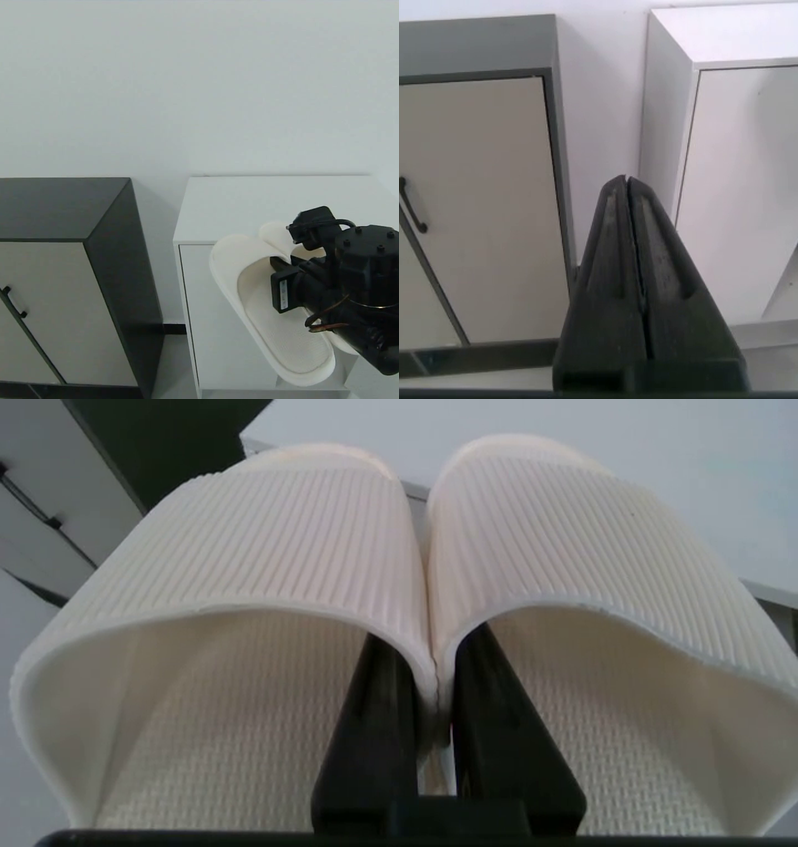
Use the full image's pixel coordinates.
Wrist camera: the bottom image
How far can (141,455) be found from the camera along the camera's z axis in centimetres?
48.1

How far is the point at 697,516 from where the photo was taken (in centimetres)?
29.1

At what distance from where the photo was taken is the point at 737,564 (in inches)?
10.44

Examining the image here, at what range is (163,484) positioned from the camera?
1.708 feet

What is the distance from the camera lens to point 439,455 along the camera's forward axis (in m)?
0.35
